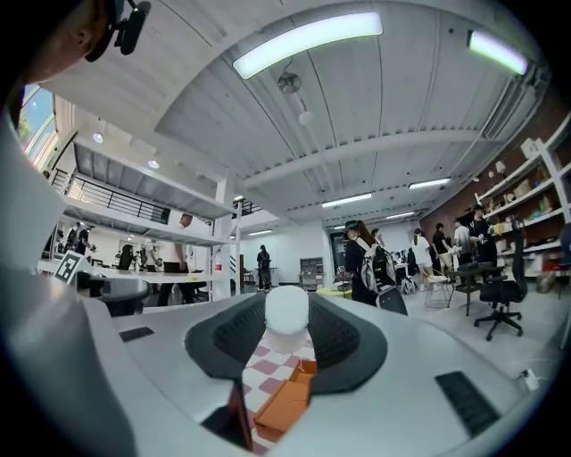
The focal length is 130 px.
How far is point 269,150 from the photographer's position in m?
2.10

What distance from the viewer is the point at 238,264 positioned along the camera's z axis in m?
1.66

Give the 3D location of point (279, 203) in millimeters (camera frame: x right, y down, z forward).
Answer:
(-231, -698, 4172)

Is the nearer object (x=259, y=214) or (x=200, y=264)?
(x=200, y=264)

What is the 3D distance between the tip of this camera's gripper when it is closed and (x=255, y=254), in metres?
5.86

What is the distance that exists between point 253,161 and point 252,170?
0.29 m

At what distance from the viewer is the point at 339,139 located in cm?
188.8

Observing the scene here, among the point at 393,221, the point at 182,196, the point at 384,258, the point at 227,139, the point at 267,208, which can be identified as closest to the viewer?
the point at 384,258

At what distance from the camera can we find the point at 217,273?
64.75 inches

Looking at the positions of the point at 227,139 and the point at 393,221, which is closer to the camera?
the point at 227,139

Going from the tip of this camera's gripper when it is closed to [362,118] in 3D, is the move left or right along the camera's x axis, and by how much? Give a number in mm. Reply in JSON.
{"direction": "right", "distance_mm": 1086}

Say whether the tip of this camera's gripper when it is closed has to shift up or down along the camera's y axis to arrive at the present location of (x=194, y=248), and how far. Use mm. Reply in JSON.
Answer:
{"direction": "down", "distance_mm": 707}

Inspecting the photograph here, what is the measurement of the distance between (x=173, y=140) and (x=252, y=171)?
1.55m

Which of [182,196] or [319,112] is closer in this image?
[182,196]

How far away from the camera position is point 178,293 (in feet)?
10.58

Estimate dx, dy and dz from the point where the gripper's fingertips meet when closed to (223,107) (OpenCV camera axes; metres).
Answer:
(-0.795, -1.550, 1.166)

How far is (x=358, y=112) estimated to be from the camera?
1.39 metres

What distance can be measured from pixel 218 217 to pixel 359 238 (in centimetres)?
198.6

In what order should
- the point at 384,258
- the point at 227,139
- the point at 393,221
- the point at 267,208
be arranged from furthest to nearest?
1. the point at 393,221
2. the point at 267,208
3. the point at 227,139
4. the point at 384,258

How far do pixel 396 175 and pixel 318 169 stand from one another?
2107 millimetres

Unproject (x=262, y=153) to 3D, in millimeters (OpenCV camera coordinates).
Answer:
(-423, -1273, 2154)

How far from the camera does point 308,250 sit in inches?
196.19

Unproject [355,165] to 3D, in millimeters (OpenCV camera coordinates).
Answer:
(1425, -1262, 2486)

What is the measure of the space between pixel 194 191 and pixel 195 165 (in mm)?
1057

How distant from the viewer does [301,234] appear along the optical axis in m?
5.18

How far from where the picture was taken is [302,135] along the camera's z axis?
5.978 ft

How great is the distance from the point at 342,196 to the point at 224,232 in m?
3.37
